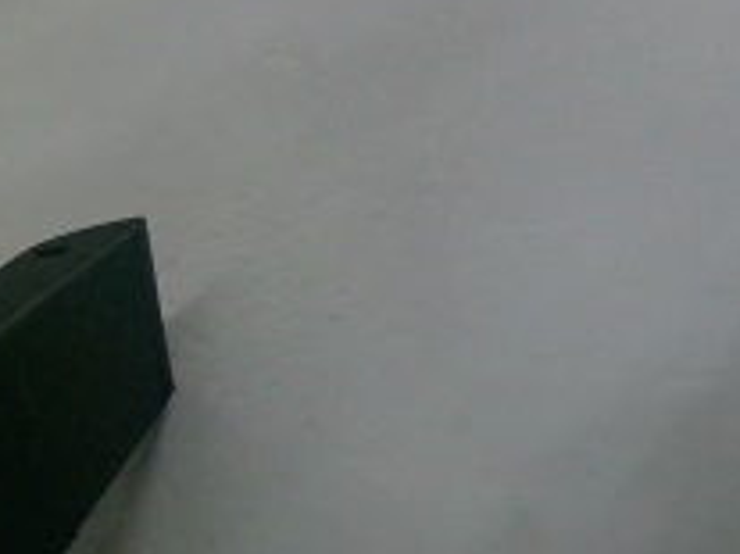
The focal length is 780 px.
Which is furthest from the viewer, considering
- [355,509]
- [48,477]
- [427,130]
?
[427,130]

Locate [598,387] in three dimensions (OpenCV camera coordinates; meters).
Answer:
(0.029, 0.014, 0.095)

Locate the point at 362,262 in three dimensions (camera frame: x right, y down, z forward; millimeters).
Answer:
(-1, -2, 106)

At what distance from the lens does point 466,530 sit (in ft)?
0.297

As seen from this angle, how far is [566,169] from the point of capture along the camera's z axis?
108 millimetres

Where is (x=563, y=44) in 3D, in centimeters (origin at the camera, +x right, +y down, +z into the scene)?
(3.0, -3.6, 11.7)

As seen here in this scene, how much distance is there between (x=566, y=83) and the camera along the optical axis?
0.114 meters

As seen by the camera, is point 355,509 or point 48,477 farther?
point 355,509

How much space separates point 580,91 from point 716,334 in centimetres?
4.2

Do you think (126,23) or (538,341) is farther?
(126,23)

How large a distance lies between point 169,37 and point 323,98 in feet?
0.088

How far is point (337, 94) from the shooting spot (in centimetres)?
11.8

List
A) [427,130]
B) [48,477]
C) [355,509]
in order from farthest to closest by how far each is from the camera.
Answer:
[427,130], [355,509], [48,477]

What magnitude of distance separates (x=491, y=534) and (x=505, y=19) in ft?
0.254

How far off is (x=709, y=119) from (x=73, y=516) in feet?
0.314

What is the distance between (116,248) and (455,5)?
0.227 ft

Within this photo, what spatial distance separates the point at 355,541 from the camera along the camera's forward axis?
0.092 metres

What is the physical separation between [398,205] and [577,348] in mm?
32

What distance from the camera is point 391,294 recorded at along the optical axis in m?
0.104

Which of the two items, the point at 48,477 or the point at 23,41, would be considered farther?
the point at 23,41

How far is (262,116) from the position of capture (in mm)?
117

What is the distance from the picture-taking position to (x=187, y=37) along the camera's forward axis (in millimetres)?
125

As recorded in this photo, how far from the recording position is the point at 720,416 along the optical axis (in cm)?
9.2
